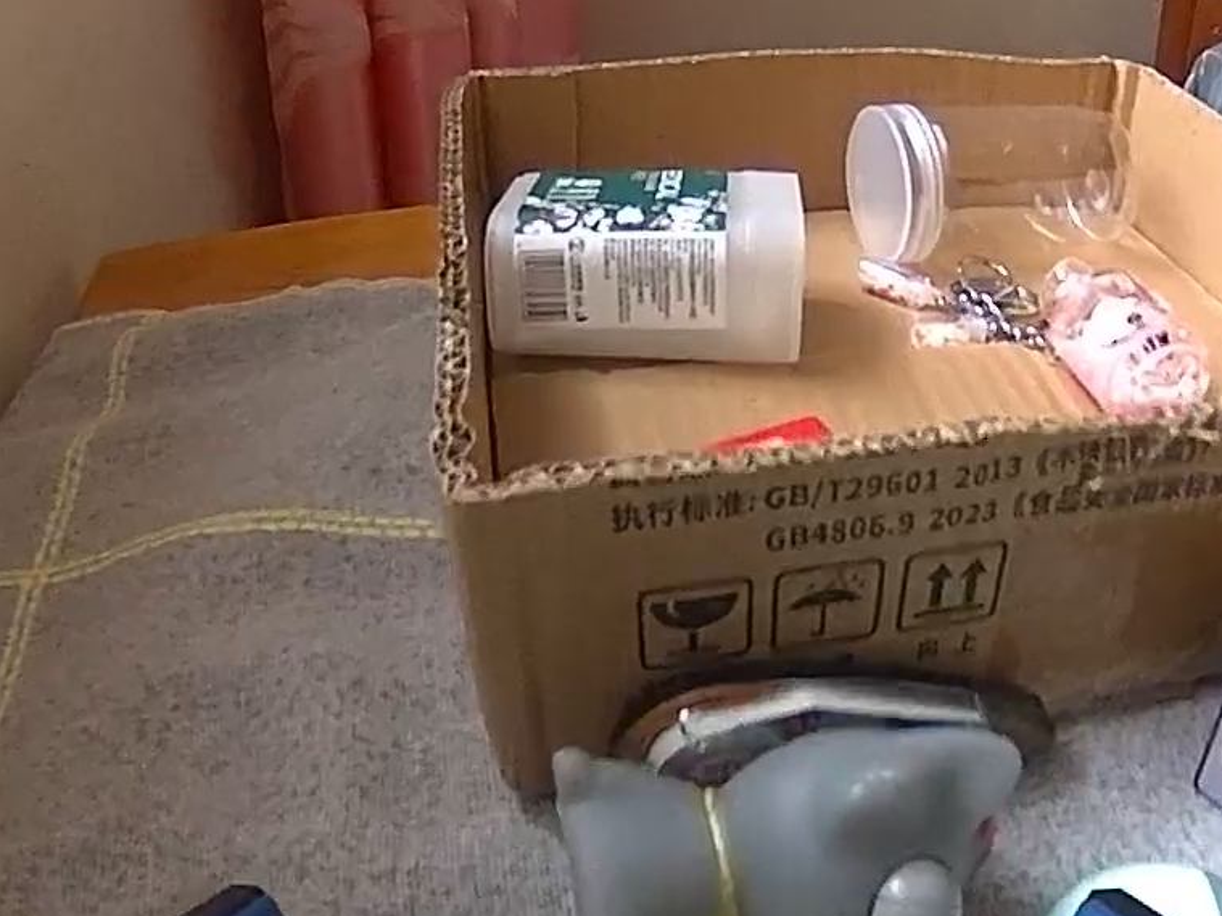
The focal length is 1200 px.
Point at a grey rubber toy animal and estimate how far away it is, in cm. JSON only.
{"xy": [821, 866], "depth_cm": 17.5}
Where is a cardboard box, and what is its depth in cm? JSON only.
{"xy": [974, 517], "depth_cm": 20.6}
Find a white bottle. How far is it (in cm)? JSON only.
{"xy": [670, 263], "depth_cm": 29.6}
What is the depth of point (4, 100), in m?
0.360
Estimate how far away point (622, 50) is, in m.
1.281
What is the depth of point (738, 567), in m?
0.203
